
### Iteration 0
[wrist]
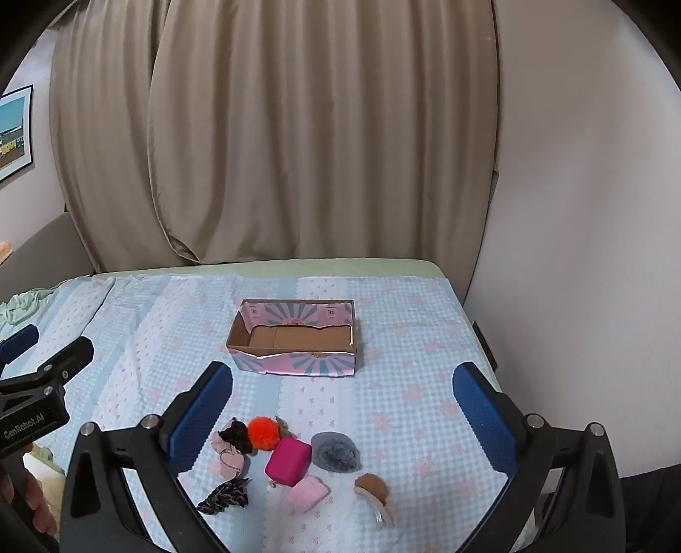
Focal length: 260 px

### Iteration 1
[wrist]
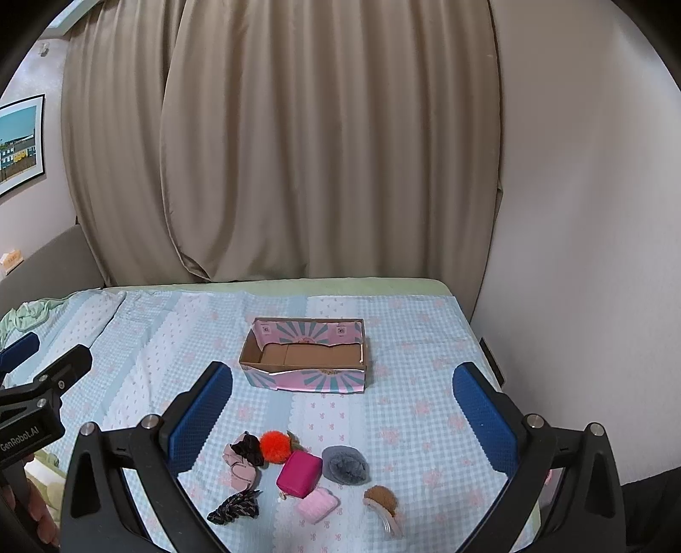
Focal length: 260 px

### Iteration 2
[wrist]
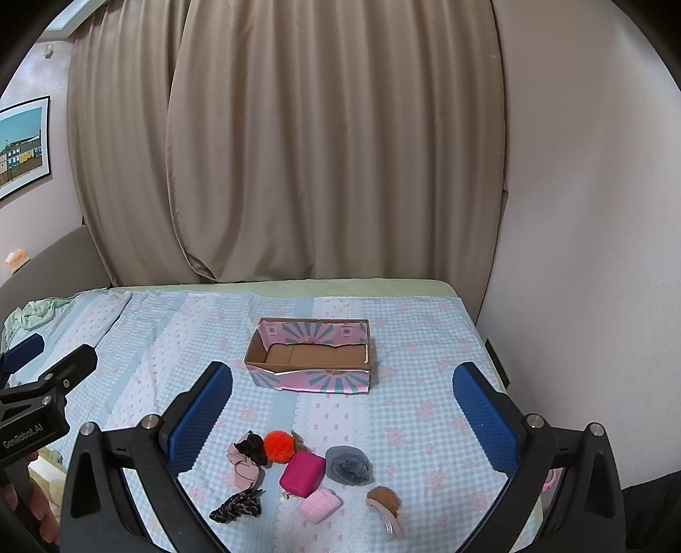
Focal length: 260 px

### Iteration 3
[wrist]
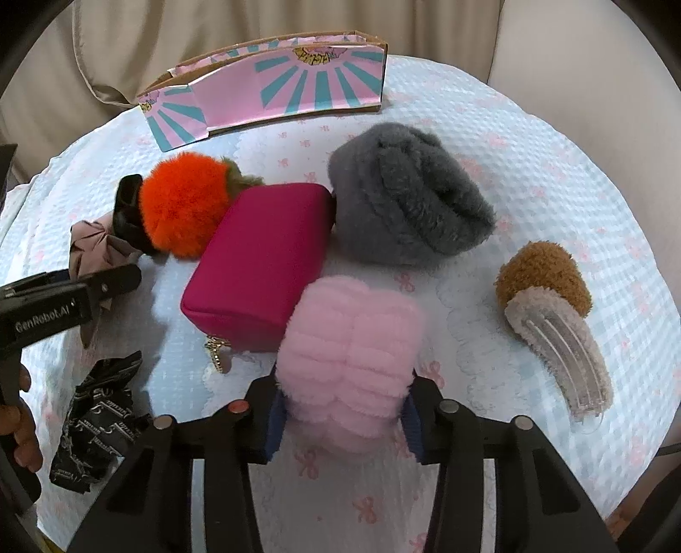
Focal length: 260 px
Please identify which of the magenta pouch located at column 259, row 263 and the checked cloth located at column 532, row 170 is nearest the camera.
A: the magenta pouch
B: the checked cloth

A

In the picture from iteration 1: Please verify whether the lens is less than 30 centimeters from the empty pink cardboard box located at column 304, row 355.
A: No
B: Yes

A

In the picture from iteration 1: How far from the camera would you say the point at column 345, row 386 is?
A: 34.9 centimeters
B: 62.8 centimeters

B

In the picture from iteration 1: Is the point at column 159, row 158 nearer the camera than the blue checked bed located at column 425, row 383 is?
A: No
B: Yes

A

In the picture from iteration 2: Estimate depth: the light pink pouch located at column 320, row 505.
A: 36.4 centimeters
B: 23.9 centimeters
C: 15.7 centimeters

A

